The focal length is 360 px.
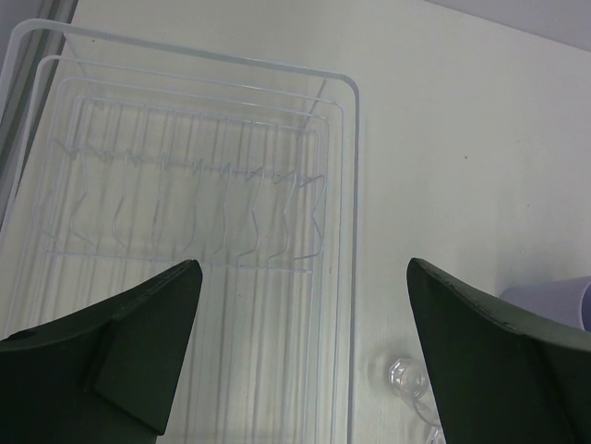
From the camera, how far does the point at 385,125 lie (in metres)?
0.49

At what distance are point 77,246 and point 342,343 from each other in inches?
12.22

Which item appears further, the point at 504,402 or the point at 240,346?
the point at 240,346

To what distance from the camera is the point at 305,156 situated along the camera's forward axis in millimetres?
454

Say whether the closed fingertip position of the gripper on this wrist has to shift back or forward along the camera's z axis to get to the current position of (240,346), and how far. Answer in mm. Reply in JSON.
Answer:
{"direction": "forward", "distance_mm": 244}

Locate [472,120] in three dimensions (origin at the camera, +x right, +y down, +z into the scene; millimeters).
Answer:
(248, -147, 517)

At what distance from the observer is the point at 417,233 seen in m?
0.47

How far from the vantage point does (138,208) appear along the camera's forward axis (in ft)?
1.31

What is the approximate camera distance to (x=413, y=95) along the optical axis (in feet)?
1.66

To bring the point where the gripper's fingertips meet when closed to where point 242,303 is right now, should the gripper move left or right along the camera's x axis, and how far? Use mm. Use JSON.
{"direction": "left", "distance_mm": 66}

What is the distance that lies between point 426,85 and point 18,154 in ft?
1.69

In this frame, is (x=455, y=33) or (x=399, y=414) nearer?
(x=399, y=414)

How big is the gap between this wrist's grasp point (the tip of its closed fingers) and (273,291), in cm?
27.2

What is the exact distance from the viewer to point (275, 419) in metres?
0.39

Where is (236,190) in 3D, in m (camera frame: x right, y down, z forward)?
(-0.075, -0.038, 0.427)

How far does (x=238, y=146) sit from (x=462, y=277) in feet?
1.08

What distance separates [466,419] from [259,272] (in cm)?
33.2

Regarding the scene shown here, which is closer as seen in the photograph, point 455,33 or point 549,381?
point 549,381

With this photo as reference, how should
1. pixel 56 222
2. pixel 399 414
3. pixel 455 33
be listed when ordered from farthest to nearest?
pixel 455 33 → pixel 399 414 → pixel 56 222

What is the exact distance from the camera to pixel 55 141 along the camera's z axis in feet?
1.29

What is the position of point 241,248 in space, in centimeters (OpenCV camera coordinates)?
(-6.7, 3.0, 41.5)

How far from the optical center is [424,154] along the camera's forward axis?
490 mm

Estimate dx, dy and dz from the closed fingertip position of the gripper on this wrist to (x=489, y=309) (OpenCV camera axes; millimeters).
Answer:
(47, 3, -59)

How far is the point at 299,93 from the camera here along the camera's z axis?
0.47 m

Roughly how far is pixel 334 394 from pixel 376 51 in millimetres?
451

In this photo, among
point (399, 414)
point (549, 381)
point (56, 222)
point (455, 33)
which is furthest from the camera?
point (455, 33)

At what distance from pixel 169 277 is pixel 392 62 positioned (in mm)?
490
